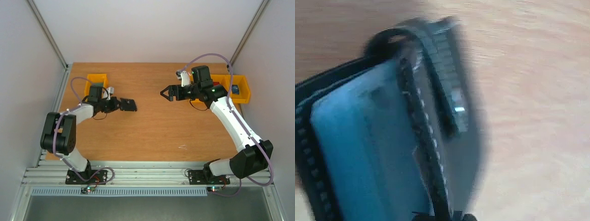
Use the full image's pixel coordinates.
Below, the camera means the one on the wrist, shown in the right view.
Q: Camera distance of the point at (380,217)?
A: 10cm.
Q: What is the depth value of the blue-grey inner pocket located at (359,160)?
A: 9cm.
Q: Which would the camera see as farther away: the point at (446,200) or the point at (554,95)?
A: The point at (554,95).
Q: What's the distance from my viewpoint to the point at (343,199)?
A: 9cm.
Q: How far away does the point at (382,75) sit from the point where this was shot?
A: 10cm.
